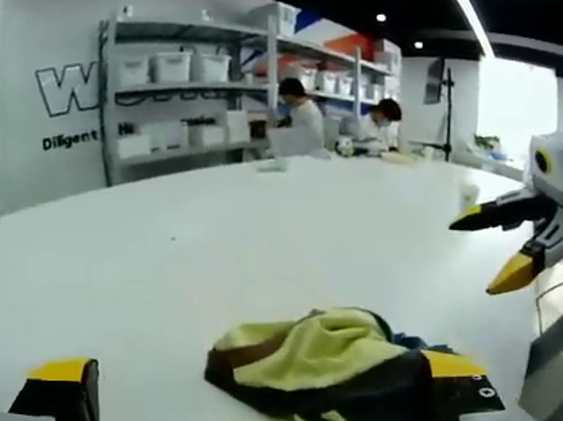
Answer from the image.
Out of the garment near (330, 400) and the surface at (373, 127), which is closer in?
garment near (330, 400)
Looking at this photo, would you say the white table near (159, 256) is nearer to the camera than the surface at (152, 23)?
yes
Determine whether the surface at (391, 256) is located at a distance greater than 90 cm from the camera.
no
